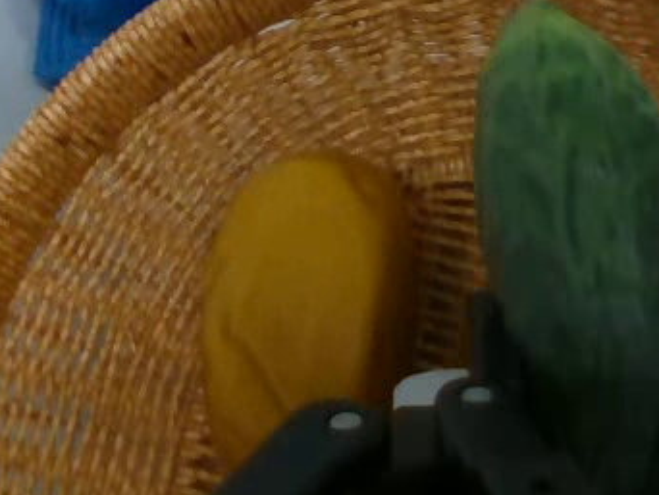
Along the optical axis, the spot at (187,411) lies beyond the spot at (280,467) by 171 millimetres.
The spot at (353,418) is at a depth of 146 millimetres.
The spot at (83,249) sits 305 millimetres from the camera.
The distance between the lens and the spot at (224,128) is 302 millimetres.
Weighing the spot at (636,214) against the spot at (251,26) for camera distance, the nearer is the spot at (636,214).
The segment joining the spot at (224,128) and the spot at (280,467) has a length of 178 millimetres.
